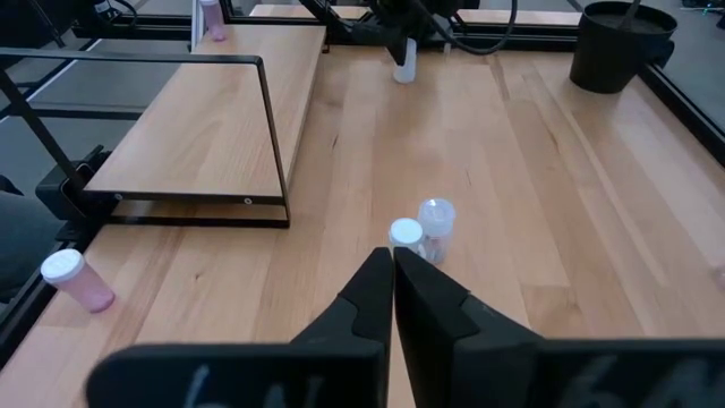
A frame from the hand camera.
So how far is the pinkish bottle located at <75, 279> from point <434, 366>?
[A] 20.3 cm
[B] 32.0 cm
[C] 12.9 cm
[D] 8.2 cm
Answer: [B]
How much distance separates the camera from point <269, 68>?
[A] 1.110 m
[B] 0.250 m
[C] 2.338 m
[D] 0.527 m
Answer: [D]
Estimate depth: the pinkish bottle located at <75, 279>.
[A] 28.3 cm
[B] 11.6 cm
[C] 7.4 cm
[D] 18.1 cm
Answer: [A]
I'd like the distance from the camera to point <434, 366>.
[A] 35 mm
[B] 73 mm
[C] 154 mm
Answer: [B]
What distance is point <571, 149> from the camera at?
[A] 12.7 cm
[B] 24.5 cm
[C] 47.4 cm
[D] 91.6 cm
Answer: [C]
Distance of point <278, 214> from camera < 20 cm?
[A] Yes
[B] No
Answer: [B]
